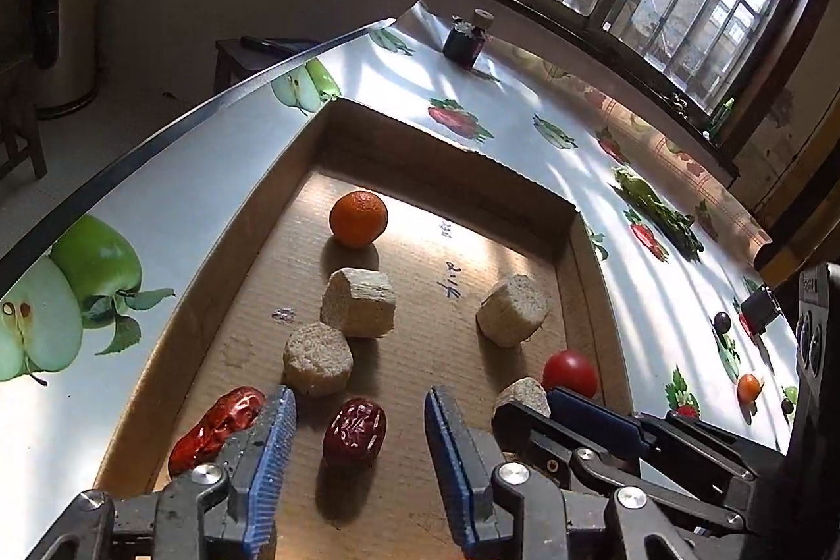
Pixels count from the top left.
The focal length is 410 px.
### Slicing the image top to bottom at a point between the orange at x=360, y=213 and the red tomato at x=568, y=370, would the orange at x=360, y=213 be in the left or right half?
Left

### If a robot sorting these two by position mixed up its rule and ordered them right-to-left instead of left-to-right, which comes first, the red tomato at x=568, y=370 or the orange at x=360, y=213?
The red tomato

